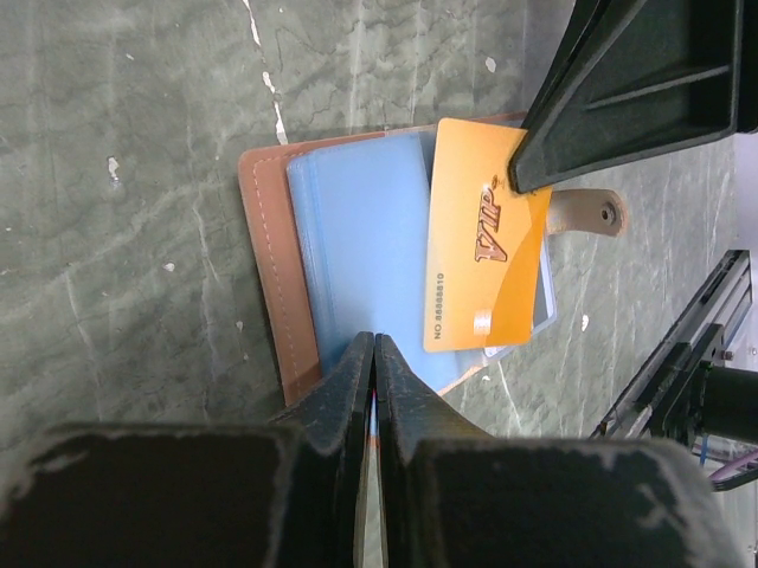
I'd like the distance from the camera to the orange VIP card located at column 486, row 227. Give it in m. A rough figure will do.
approx. 0.18 metres
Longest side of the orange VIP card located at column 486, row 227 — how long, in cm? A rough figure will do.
approx. 8 centimetres
